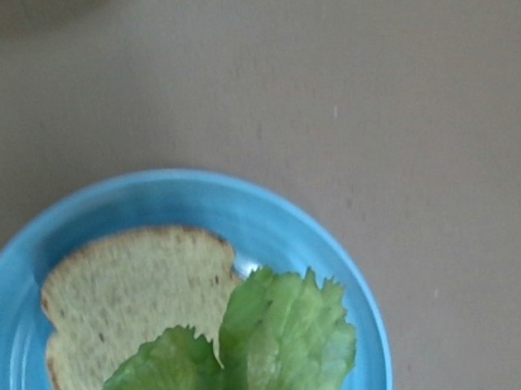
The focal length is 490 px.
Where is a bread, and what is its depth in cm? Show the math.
Location: (139, 282)
Edge pixels: (46, 364), (227, 242)
Apparent size = sqrt((227 - 46)^2 + (364 - 242)^2) = 218 px
Real size ≈ 9.8 cm
Depth = focal length * real size / apparent size = 490 * 9.8 / 218 = 22.0 cm
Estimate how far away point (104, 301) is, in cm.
21.7
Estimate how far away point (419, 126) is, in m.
0.26
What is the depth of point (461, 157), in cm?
26.0
